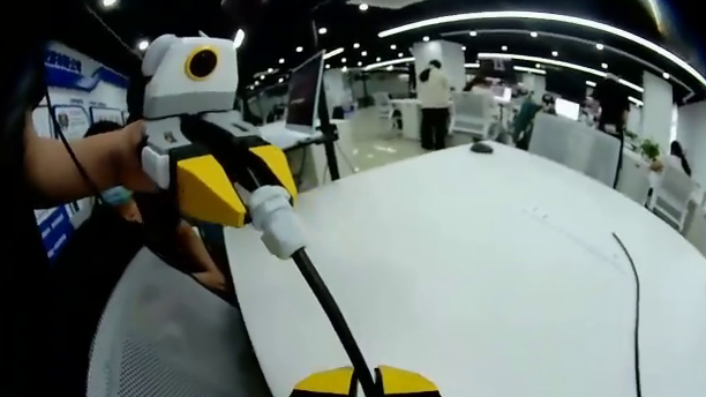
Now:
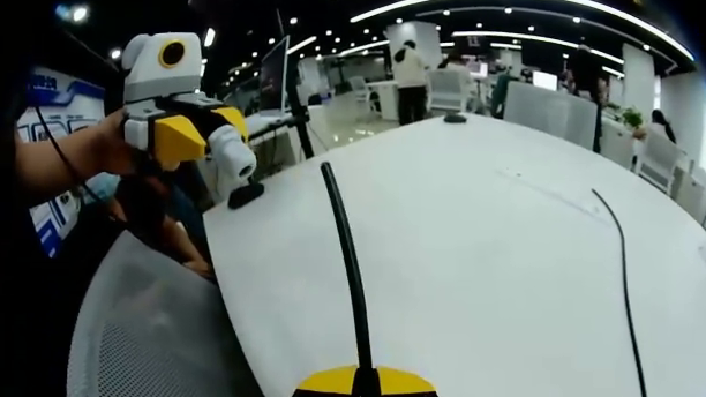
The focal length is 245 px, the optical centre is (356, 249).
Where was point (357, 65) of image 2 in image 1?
[381, 80]
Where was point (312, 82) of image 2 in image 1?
[336, 93]
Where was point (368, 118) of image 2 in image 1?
[389, 135]
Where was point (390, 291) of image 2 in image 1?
[417, 333]
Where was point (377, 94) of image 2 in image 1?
[400, 111]
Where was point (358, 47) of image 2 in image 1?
[383, 62]
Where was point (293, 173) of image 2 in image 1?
[319, 195]
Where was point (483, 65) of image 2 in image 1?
[507, 89]
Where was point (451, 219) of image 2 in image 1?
[478, 261]
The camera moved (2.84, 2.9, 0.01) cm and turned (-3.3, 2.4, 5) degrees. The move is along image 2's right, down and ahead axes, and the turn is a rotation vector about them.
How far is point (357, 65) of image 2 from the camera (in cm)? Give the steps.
In image 1: (381, 80)
Lens distortion: too large to triangulate
Depth ≈ 455.7 cm
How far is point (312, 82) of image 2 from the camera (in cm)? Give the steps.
In image 1: (336, 93)
Lens distortion: too large to triangulate
Depth ≈ 455.8 cm
